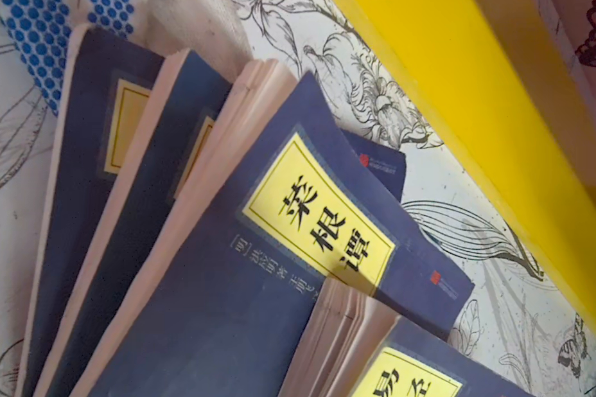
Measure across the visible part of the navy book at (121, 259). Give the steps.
Real span ≈ 1.7 cm
Edge pixels: (87, 244), (140, 268)
Apparent span = √((140 - 87)² + (268 - 244)²) = 58 px
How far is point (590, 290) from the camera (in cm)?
45.5
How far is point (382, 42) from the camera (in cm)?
26.9
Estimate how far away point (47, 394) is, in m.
0.129
